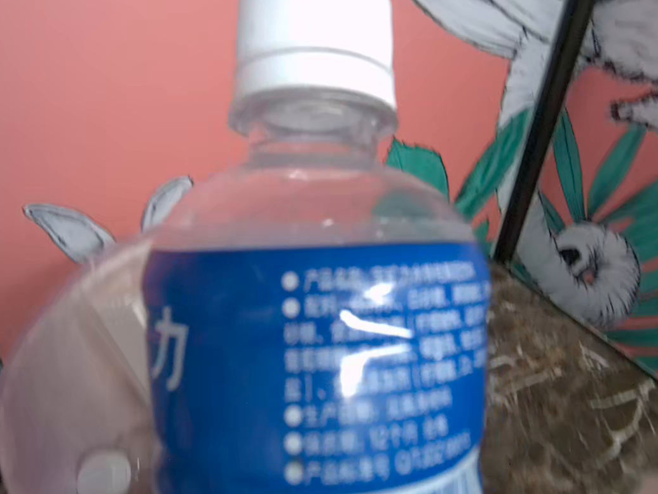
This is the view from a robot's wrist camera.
Prompt: How far are the pincers' tips from the bottle at (315, 372) (m)? Roughly is fine. Return JSON.
Response: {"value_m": 0.06}

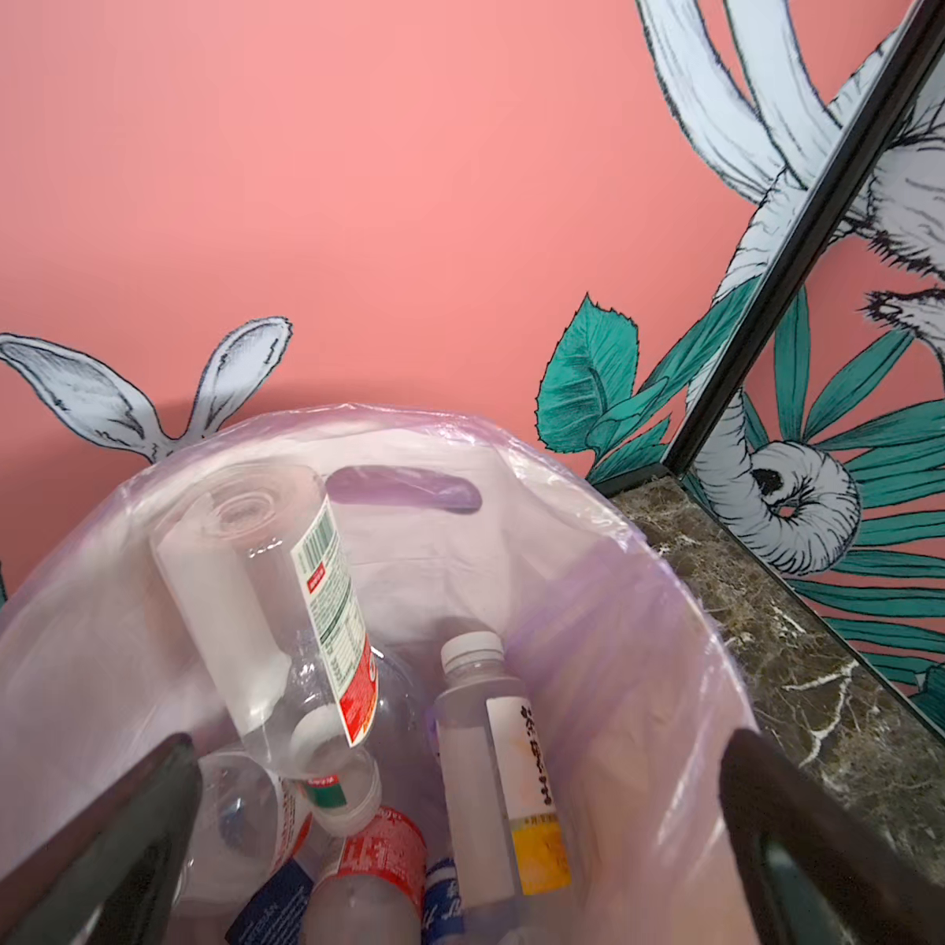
Prompt: How far are the pincers' tips from the red-and-white label at (271, 623) (m)? Roughly is fine. Return JSON.
Response: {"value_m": 0.14}

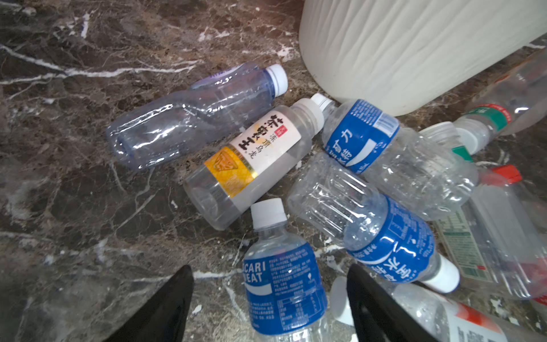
Prompt: How far are the pincers' tips from the blue-labelled bottle at (284, 281) (m)? Roughly is fine. Return JSON.
Response: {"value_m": 0.05}

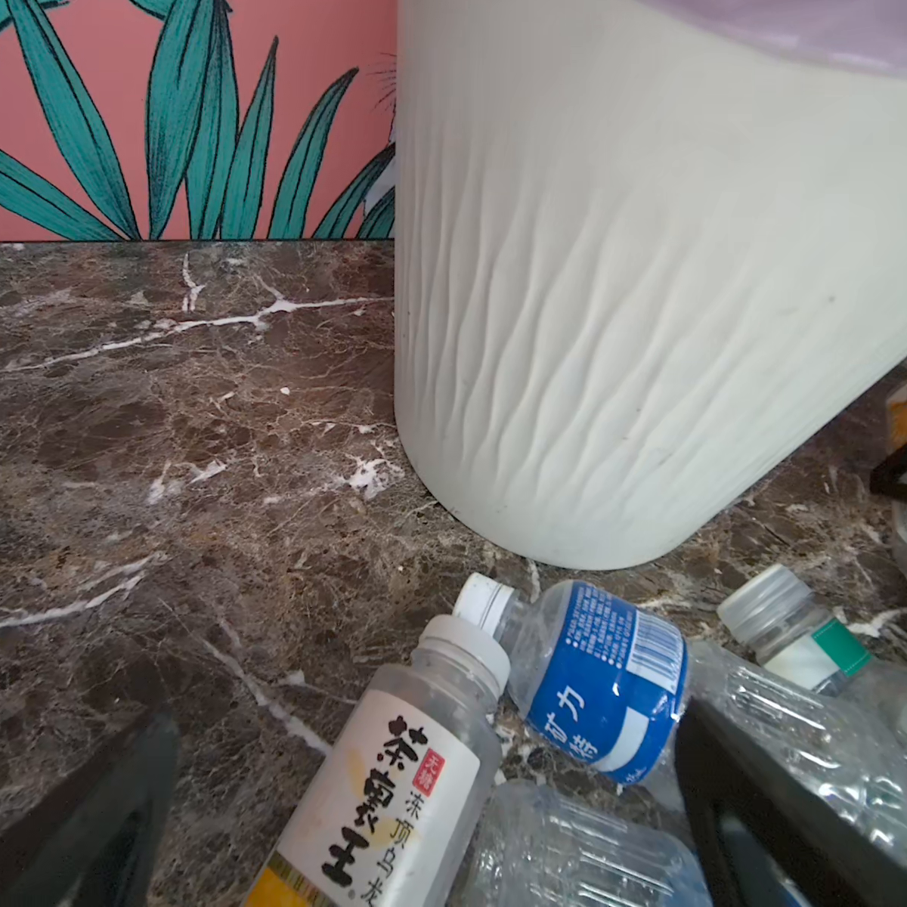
Prompt: How far are the pincers' tips from the white-labelled bottle at (394, 791) (m)? Roughly is fine. Return JSON.
Response: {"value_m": 0.09}

